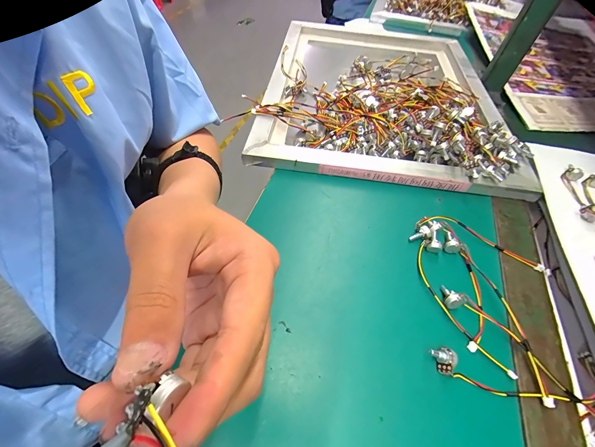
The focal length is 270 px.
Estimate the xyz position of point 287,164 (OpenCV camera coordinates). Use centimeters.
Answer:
(-1.3, -8.3, 37.7)

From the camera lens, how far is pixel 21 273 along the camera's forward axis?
0.527 feet

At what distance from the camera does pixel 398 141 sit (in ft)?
1.295

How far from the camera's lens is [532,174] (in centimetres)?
37.8

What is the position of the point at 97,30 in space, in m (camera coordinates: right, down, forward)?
(-0.127, -0.123, 0.170)

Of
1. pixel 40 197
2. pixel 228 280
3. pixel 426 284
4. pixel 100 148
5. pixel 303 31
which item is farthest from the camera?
pixel 303 31

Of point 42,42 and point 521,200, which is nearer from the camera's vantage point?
point 42,42

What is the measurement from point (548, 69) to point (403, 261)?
0.725m

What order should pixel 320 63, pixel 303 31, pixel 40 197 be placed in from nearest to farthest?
pixel 40 197 → pixel 303 31 → pixel 320 63

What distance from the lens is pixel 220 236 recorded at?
131 millimetres

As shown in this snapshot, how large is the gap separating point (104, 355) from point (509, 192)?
1.691 ft

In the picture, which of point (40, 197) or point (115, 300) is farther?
point (115, 300)

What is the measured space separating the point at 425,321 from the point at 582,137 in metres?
0.564

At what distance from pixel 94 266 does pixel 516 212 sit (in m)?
0.492

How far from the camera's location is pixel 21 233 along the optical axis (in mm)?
149

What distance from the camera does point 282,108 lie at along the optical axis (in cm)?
42.5

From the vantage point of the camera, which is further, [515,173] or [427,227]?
[515,173]

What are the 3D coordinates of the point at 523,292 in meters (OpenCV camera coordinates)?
(0.249, 0.076, 0.294)

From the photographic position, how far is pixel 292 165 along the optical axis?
14.82 inches

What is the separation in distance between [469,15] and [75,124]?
996mm

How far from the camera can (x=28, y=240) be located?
152mm

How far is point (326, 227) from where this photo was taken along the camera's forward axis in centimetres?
33.2
